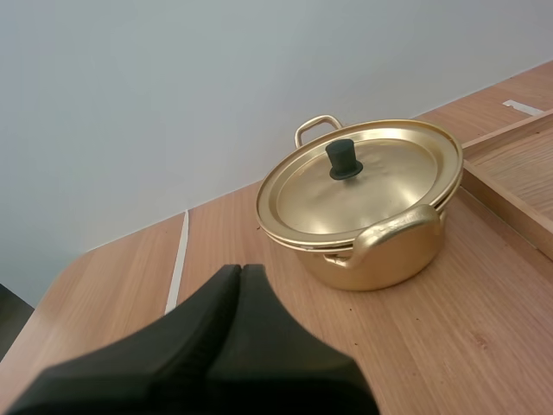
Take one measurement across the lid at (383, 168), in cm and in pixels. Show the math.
Physical span: about 16.8 cm
Endpoints: (260, 223), (453, 138)
Span in pixels = sqrt((453 - 260)^2 + (223 - 138)^2) = 211 px
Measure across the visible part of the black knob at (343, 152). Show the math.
Physical span: about 3.1 cm
Endpoints: (341, 139), (347, 177)
Span in pixels = sqrt((347 - 341)^2 + (177 - 139)^2) = 38 px
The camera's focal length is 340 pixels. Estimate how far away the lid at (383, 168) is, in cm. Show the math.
Depth = focal length * physical span / span in pixels = 340 * 16.8 / 211 = 27.1 cm
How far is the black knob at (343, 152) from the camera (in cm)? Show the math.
Depth = focal length * physical span / span in pixels = 340 * 3.1 / 38 = 27.7 cm
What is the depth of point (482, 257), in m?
0.258
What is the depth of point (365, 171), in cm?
26.9
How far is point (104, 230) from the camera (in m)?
0.519
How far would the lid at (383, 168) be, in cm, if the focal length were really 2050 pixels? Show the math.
Depth = focal length * physical span / span in pixels = 2050 * 16.8 / 211 = 163.2 cm
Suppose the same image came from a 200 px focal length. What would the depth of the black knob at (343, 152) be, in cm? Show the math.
Depth = focal length * physical span / span in pixels = 200 * 3.1 / 38 = 16.3 cm
